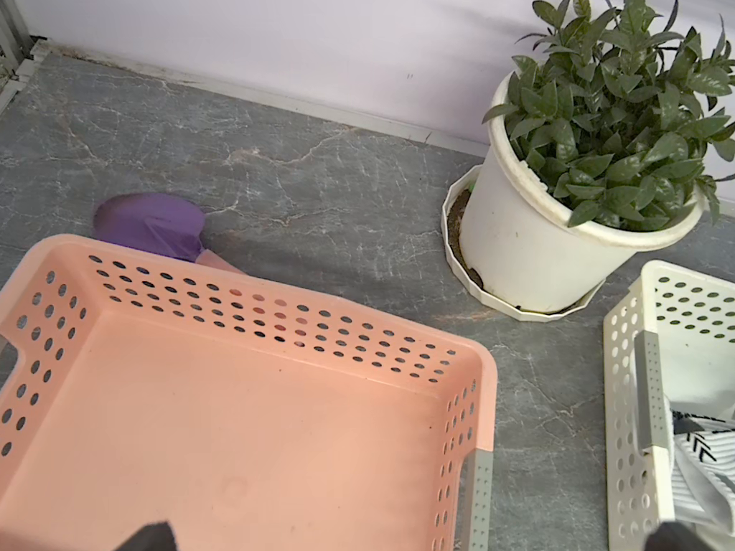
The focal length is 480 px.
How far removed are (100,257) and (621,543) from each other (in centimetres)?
40.0

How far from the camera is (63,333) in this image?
33.7 centimetres

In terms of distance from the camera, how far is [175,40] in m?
0.505

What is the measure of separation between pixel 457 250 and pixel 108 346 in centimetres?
29.1

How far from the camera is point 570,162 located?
1.030ft

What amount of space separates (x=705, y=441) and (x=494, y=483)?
0.522 feet

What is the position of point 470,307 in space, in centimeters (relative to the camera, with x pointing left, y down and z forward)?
(-9.4, 2.7, 42.9)

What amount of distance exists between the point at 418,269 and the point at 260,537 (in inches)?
9.30

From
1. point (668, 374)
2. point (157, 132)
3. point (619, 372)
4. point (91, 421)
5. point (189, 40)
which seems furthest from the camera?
point (189, 40)

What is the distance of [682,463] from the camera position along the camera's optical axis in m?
0.340

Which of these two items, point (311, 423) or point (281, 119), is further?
point (281, 119)

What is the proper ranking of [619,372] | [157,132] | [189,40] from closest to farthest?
[619,372]
[157,132]
[189,40]

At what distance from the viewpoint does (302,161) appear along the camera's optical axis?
18.95 inches

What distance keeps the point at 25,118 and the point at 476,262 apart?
1.385 feet

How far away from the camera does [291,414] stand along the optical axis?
360 mm

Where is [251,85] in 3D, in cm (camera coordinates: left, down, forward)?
(12.1, -18.9, 52.6)

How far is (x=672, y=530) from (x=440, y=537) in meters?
0.249

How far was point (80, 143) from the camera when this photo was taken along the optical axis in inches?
17.82

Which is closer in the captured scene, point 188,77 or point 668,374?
point 668,374

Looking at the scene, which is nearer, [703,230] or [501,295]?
[501,295]

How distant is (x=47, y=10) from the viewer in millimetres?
497

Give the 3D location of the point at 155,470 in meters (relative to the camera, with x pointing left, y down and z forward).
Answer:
(0.139, 0.121, 0.332)

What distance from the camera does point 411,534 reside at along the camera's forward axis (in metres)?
0.333
